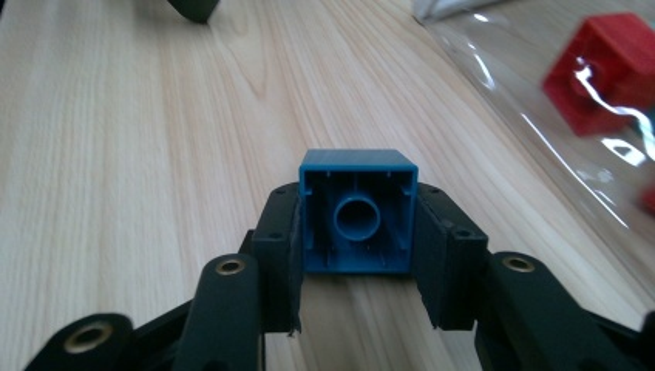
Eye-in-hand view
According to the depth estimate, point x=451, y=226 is 70mm from the camera.
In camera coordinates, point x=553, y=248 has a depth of 108mm.
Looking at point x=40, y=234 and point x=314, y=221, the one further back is point x=40, y=234.
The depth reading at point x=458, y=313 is 72mm.
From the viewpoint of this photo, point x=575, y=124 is 131mm away.
